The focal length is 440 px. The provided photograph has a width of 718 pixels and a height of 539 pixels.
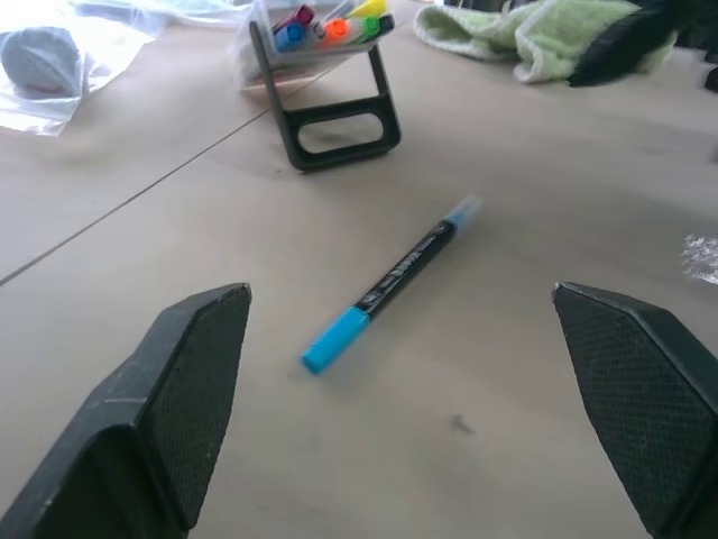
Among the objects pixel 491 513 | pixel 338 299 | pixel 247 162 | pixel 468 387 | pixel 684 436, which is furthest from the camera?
pixel 247 162

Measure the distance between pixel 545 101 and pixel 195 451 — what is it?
399 mm

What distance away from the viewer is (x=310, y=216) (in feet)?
0.792

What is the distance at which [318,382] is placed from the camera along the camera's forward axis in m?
0.164

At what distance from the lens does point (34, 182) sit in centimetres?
24.9

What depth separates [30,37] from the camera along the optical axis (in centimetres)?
28.1

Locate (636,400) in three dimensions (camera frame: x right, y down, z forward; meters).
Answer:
(0.045, 0.021, 0.071)

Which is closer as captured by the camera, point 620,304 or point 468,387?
point 620,304

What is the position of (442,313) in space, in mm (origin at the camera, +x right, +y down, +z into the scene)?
(36, 18, 192)

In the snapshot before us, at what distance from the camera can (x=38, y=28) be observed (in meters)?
0.289

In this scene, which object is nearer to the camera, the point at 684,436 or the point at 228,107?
the point at 684,436

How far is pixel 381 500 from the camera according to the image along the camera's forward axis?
0.132m

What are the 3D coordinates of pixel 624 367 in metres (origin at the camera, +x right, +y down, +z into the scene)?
(0.045, 0.016, 0.075)

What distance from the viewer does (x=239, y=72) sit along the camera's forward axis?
0.341m

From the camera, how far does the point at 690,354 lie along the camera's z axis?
0.065 m

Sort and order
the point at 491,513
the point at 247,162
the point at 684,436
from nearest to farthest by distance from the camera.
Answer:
1. the point at 684,436
2. the point at 491,513
3. the point at 247,162

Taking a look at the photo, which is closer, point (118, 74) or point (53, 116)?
point (53, 116)

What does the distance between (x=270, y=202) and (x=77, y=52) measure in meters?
0.178

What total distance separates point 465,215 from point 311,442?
15.3 centimetres

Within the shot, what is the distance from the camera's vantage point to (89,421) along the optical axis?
0.056 meters

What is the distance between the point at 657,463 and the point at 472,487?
0.265 feet

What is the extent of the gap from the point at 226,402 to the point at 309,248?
14.2 centimetres

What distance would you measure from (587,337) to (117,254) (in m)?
0.200
